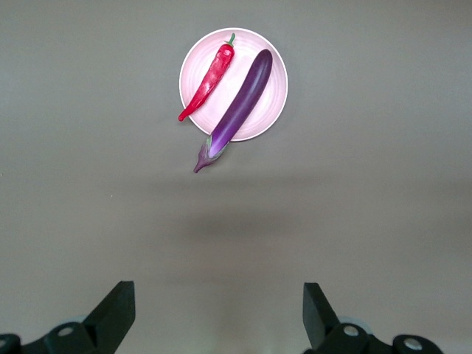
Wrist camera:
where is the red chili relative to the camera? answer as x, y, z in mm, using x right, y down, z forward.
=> -33, -208, 511
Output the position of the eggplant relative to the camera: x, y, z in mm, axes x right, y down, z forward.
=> 17, -148, 504
